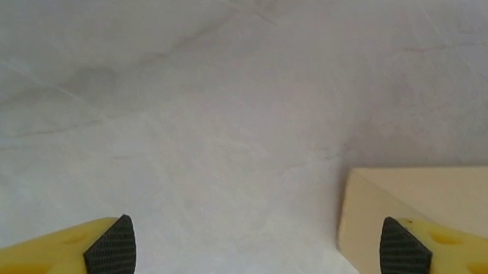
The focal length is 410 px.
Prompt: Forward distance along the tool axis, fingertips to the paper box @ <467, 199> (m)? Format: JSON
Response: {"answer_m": 0.059}

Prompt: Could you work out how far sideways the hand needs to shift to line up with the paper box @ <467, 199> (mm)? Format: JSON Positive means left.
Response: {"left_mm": -86}

